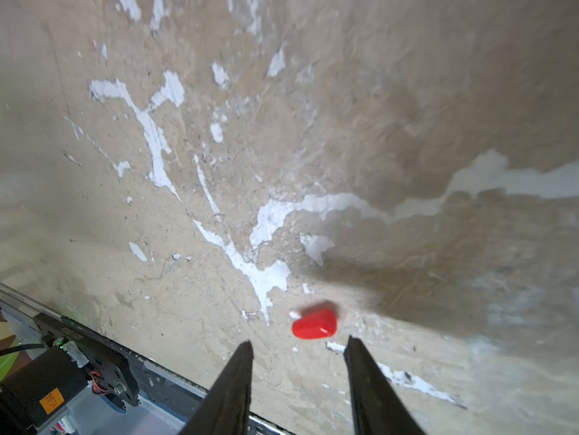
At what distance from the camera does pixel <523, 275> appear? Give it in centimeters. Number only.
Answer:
7.7
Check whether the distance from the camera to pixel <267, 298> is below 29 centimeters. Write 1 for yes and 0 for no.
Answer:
1
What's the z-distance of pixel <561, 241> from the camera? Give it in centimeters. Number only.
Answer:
6.9
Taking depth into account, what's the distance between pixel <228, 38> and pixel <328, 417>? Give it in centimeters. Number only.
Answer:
19.7
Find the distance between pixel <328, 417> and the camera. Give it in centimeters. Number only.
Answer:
15.4
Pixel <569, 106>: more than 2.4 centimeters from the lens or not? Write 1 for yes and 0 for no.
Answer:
1
